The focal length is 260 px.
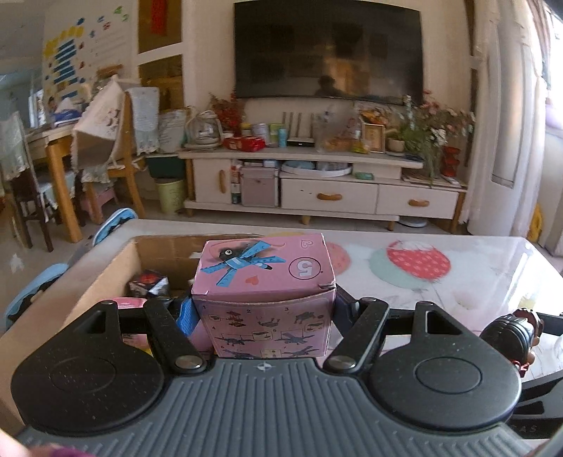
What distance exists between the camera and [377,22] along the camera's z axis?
1159mm

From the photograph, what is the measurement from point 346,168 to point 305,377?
1455 mm

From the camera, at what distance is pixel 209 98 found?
1.556 m

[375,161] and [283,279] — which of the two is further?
[375,161]

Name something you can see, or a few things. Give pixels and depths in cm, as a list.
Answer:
- open cardboard box (106, 278): 31.3 cm

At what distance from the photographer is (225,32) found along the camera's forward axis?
4.403 feet

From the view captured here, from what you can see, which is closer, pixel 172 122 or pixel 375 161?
pixel 375 161

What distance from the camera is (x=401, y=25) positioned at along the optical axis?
1.134 metres

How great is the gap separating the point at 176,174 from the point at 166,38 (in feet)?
3.219

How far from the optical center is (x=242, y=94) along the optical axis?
58.33 inches

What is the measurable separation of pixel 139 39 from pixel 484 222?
2.657 m

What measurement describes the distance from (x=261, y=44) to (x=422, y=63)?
3.389 ft

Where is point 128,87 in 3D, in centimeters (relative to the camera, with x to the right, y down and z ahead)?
(-77.4, -76.4, 117.7)

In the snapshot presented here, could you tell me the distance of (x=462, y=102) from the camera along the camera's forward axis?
128.8cm

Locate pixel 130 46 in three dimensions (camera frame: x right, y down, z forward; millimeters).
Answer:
(-997, -1295, 1395)

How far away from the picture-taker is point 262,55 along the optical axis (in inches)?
53.49

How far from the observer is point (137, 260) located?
39.6cm

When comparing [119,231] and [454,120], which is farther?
[454,120]
